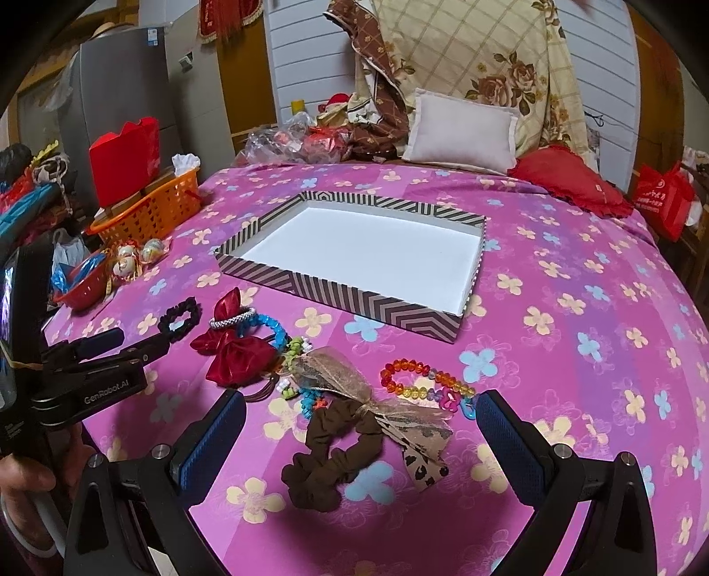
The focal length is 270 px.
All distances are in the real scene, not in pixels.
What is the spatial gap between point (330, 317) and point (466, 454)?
0.608ft

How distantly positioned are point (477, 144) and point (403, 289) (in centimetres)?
79.9

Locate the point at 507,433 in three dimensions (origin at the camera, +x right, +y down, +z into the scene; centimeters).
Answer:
(5.3, 4.1, 7.9)

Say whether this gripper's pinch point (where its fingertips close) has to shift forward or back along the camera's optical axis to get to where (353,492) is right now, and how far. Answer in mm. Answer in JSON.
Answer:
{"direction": "forward", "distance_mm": 31}

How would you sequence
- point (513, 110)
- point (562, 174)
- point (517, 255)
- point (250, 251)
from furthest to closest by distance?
point (513, 110) > point (562, 174) > point (250, 251) > point (517, 255)

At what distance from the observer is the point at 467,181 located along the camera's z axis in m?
0.515

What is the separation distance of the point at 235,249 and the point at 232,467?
12.01 inches

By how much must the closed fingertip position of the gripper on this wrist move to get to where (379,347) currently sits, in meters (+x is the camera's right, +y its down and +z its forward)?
(0.019, -0.006, 0.121)

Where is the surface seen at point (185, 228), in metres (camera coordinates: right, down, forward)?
(-0.405, -0.205, 0.533)

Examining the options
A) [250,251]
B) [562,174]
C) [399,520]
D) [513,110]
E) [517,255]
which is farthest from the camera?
[513,110]

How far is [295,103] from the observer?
985mm

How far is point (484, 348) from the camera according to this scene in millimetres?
239

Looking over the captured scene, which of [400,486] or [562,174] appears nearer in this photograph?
[400,486]

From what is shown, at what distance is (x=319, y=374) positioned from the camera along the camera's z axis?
0.186 metres

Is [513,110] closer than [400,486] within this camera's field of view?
No

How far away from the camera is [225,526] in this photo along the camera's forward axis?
137 millimetres

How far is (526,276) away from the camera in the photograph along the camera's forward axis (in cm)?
31.0

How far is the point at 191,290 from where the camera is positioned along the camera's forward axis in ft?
1.129

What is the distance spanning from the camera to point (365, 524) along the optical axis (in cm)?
14.2

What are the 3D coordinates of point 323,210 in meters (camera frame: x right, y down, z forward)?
(-0.062, -0.194, 0.479)

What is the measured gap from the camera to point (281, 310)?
298 millimetres

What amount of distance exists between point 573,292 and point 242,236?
0.483m

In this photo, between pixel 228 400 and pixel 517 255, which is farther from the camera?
pixel 517 255

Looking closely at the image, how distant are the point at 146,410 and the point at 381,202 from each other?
44.0 centimetres

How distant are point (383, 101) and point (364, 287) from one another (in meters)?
0.918

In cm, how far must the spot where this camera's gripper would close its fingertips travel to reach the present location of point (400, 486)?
9.2

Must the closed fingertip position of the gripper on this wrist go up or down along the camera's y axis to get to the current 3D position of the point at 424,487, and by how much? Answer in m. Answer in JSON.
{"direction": "down", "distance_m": 0.075}
